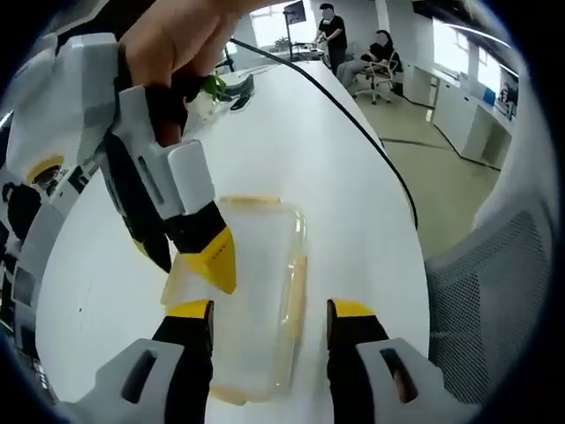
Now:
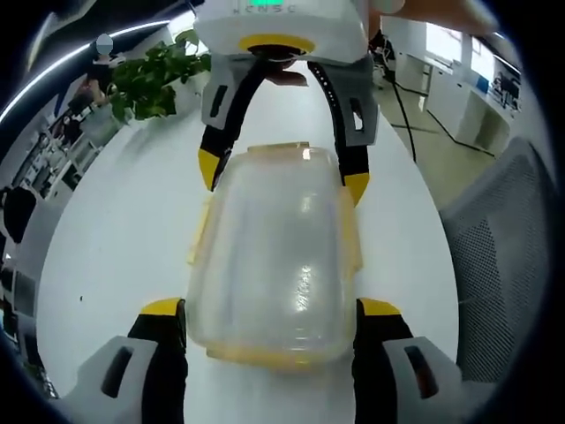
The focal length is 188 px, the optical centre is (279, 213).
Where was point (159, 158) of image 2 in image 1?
hidden
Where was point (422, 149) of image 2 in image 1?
[425, 168]
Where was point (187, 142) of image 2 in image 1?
hidden
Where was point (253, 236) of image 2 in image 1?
hidden
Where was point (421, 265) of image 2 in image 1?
[390, 322]
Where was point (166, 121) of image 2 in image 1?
hidden
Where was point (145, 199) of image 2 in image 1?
hidden
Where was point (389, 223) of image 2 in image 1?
[363, 277]
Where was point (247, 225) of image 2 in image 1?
hidden
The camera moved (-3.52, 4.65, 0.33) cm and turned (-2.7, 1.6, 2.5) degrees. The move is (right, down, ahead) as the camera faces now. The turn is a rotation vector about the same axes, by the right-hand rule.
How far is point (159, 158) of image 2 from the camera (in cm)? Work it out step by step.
Match in image 1: hidden, so can't triangulate
Depth ≈ 35.8 cm
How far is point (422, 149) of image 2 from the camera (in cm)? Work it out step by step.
Match in image 1: (425, 168)
Lens distortion: too large to triangulate
Depth ≈ 134.1 cm
